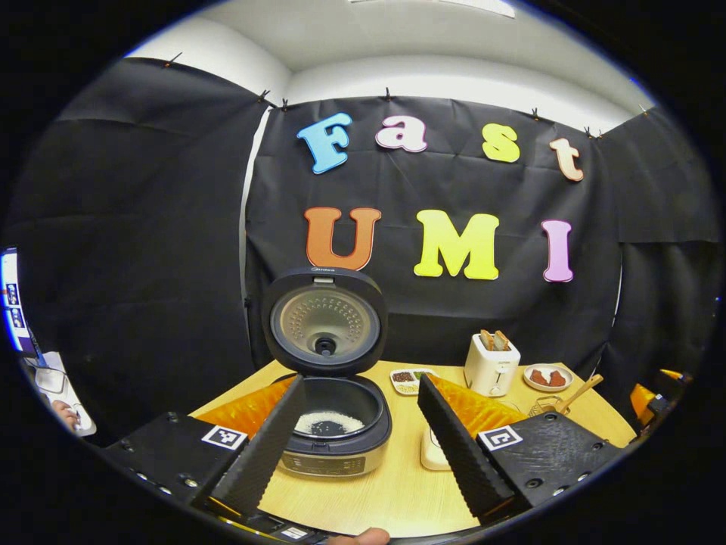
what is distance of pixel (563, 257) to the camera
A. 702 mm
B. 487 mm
A
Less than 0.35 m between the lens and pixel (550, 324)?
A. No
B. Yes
A
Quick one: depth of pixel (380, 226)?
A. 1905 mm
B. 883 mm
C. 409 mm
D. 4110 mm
B
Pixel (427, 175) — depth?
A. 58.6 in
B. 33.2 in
B
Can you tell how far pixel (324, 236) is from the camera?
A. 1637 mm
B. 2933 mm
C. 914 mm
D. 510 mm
C
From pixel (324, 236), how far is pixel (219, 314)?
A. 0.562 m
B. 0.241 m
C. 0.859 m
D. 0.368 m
A
